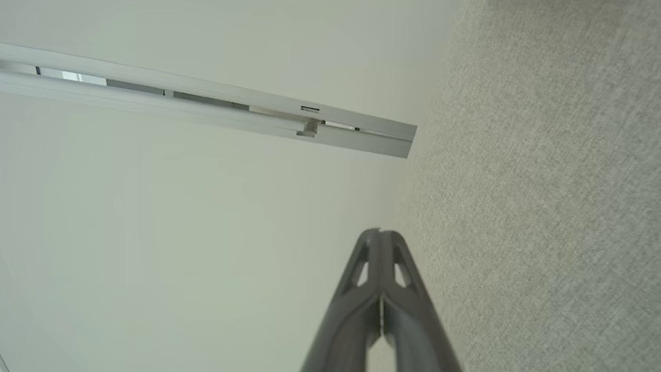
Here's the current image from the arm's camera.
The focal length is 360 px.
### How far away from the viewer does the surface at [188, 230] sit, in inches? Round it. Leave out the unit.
28

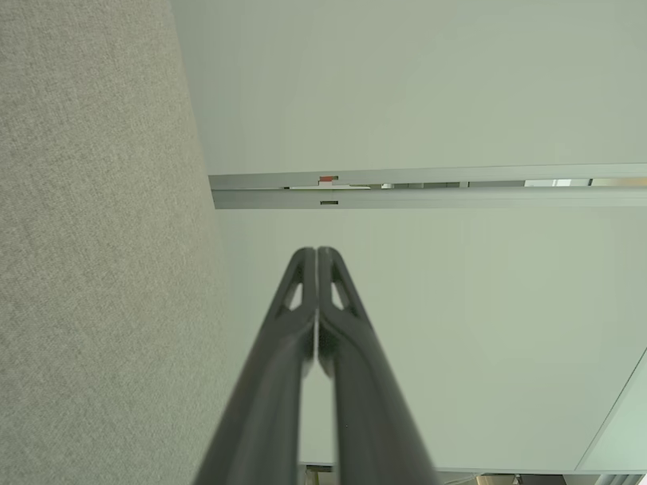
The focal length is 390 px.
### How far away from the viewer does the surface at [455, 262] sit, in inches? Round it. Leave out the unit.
32

